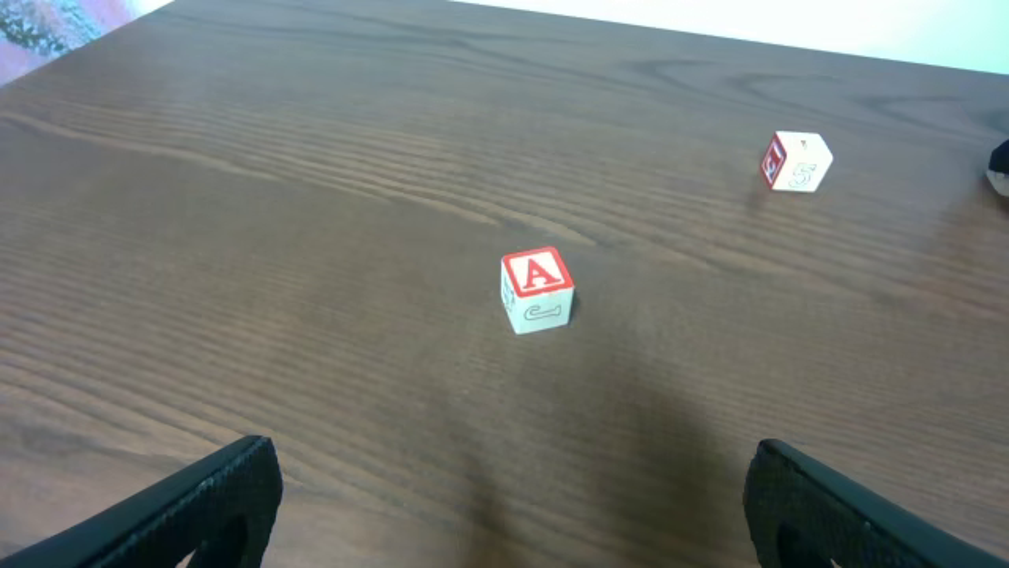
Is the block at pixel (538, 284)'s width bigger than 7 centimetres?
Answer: Nope.
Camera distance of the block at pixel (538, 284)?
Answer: Around 252 millimetres.
